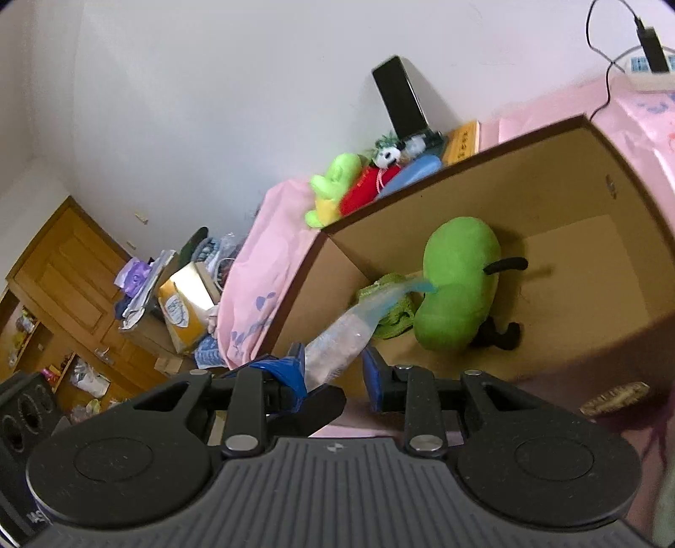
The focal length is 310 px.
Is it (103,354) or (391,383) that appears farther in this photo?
(103,354)

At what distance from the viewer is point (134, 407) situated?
61 millimetres

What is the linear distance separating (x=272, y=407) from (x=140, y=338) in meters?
1.176

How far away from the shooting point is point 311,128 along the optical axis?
681 millimetres

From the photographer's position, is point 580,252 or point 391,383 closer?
point 391,383

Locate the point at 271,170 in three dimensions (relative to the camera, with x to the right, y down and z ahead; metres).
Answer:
(-0.186, -0.296, 0.841)

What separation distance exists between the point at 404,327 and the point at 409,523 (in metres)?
0.279

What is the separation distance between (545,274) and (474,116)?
0.413m

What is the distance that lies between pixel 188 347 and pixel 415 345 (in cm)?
74.8

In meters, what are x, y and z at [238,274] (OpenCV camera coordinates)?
(-0.237, -0.004, 0.729)

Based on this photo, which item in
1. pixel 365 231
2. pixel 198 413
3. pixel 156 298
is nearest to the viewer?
pixel 198 413

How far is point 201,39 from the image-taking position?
21.75 inches

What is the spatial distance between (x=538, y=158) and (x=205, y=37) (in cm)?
75.7

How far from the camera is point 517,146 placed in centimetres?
21.8

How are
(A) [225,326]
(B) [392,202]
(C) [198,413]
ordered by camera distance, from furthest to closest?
1. (A) [225,326]
2. (B) [392,202]
3. (C) [198,413]

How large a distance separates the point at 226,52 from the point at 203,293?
61.8 centimetres

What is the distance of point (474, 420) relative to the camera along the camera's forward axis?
6.8cm

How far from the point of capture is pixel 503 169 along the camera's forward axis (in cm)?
23.8

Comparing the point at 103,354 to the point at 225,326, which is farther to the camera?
the point at 103,354

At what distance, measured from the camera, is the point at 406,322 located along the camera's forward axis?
0.308 m

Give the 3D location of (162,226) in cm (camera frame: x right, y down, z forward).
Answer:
(-89.6, -24.8, 141.7)

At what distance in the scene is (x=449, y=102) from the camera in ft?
1.663

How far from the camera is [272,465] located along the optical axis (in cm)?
5.0
